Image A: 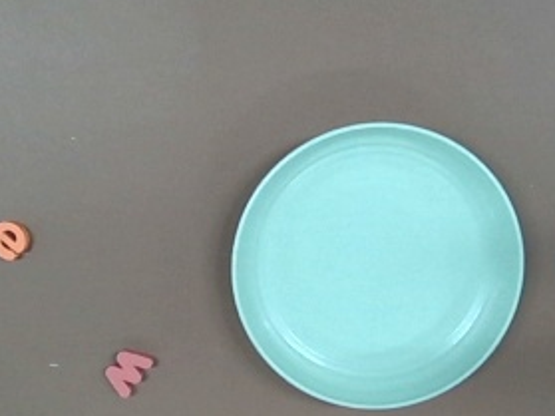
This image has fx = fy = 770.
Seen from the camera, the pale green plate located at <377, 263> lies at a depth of 53.9 centimetres.
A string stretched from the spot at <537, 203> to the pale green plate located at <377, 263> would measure 12.0 centimetres.
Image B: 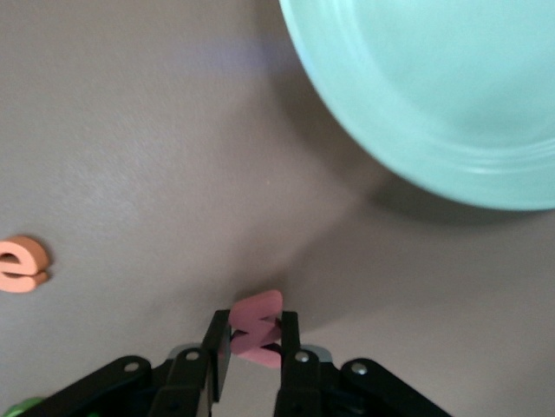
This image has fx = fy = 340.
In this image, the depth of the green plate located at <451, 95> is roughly 13.9 centimetres.
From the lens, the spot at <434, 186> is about 12.6 centimetres away.
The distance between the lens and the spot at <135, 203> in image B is 15.5 centimetres.
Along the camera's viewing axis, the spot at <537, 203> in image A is 53.6 centimetres out.
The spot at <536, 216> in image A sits 53.7 centimetres from the camera.
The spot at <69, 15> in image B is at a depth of 13.8 centimetres.
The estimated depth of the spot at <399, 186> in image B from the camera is 15.3 centimetres.
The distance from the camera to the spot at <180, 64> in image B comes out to 14.2 centimetres.
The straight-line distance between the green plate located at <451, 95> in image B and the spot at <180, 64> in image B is 11.5 centimetres.
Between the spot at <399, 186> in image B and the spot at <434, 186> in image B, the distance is 2.8 centimetres.
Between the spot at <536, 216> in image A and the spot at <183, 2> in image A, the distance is 28.0 centimetres.
